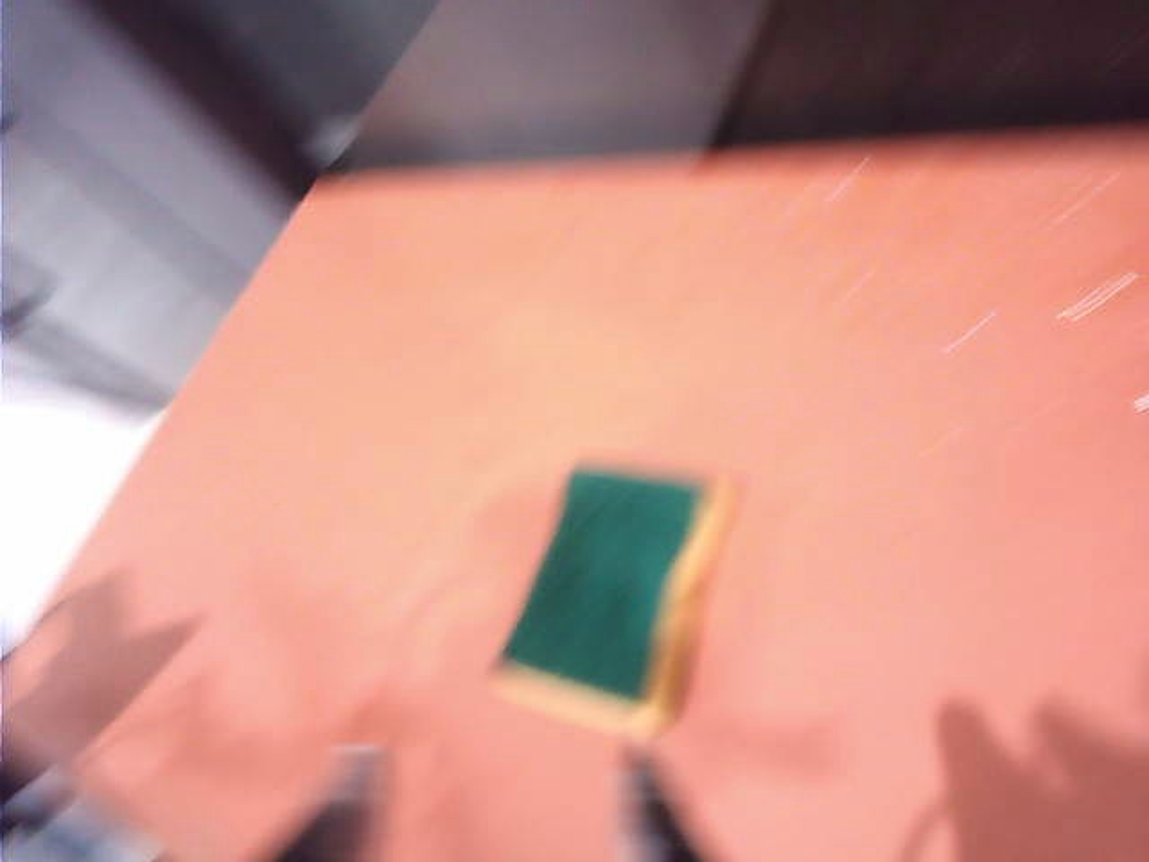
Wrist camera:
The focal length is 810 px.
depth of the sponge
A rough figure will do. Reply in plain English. Maybe 13 in.
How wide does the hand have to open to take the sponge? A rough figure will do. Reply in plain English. About 3 in.
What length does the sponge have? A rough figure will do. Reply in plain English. I'd say 4 in.
